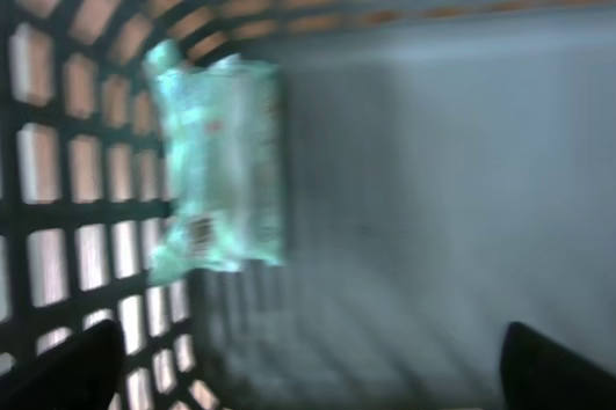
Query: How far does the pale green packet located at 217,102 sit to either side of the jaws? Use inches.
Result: left: 2
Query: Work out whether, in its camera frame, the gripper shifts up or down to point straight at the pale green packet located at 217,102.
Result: up
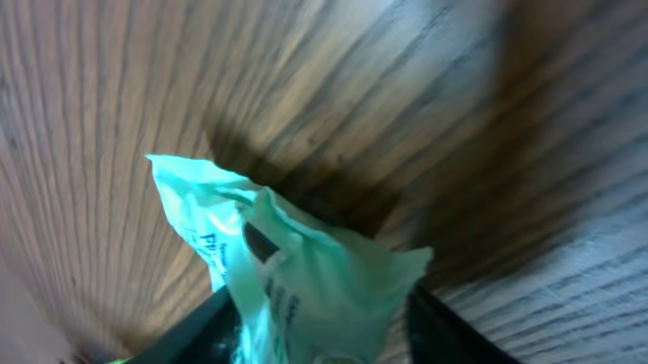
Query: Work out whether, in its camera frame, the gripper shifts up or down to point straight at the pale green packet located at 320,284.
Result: up
